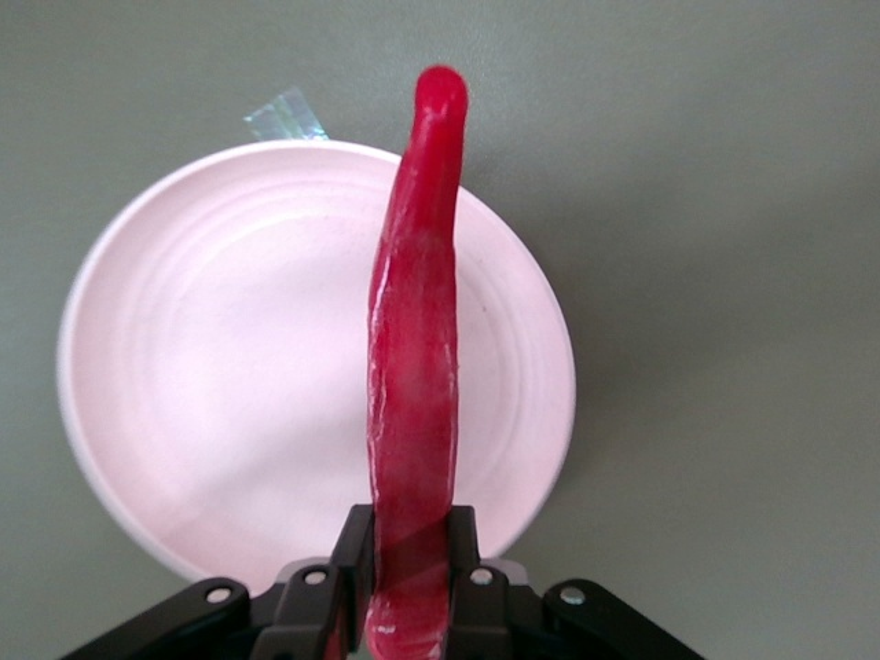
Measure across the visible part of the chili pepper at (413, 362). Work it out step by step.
Actual span ≈ 2.3 cm
Edges: (368, 361), (456, 364)
Apparent span = √((456 − 368)² + (364 − 361)²) = 88 px
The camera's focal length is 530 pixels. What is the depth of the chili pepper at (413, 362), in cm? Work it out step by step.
Depth = focal length × actual span / apparent span = 530 × 2.3 / 88 = 13.9 cm
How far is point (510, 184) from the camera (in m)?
0.22
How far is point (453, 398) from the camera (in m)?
0.14
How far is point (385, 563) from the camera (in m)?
0.14
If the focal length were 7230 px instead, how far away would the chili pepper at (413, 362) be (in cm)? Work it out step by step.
Depth = focal length × actual span / apparent span = 7230 × 2.3 / 88 = 189.0 cm
